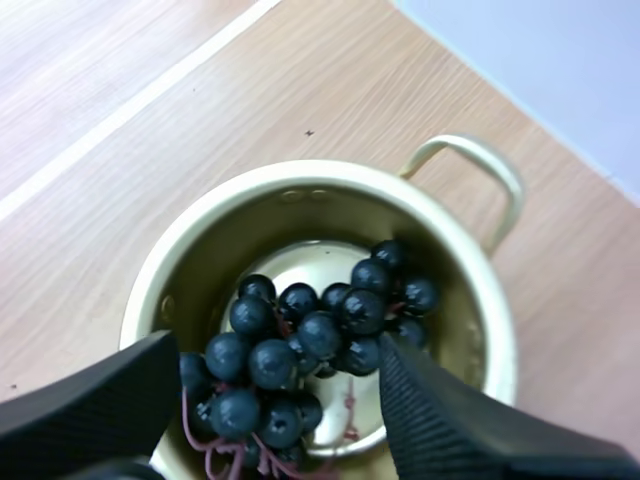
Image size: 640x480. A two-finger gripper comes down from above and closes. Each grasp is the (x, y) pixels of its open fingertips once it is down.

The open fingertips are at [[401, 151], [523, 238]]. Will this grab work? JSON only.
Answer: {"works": true}

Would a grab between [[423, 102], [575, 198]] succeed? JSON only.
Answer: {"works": false, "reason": "misses"}

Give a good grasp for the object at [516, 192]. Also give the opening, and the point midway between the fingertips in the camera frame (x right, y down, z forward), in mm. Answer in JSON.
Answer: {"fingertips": [[389, 141], [539, 247]], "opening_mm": 84, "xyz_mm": [64, -24, 179]}

